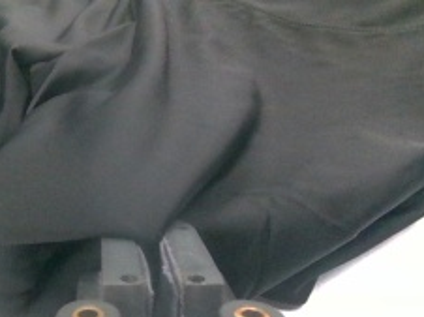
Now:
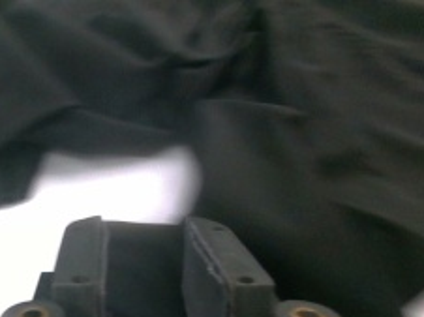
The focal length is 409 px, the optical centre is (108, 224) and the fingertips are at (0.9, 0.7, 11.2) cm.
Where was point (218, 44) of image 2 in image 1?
[86, 33]
